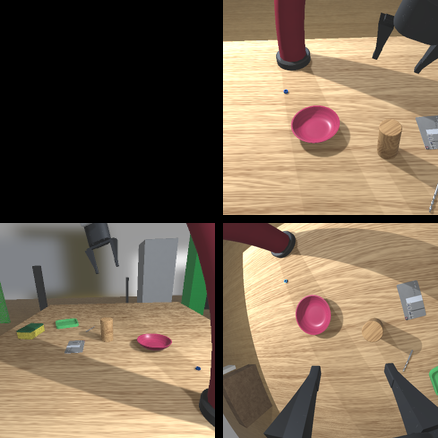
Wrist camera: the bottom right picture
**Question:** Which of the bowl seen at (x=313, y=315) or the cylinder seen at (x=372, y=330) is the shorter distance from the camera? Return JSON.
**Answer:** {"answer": "cylinder"}

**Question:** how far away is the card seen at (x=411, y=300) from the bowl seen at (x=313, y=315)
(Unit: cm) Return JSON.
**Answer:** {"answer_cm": 24.9}

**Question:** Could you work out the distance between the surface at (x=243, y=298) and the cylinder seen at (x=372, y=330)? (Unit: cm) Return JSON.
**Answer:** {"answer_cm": 164.3}

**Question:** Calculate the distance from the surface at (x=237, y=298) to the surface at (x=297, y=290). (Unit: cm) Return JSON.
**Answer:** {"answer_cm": 153.2}

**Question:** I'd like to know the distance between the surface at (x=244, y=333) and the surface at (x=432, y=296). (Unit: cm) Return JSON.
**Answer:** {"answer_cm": 176.7}

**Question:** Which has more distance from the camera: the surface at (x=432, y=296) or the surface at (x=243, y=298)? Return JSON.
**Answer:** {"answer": "surface at (x=243, y=298)"}

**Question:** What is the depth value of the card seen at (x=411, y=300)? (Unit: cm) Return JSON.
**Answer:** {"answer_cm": 27.5}

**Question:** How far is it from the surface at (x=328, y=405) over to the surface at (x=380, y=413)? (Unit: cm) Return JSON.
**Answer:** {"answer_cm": 17.1}

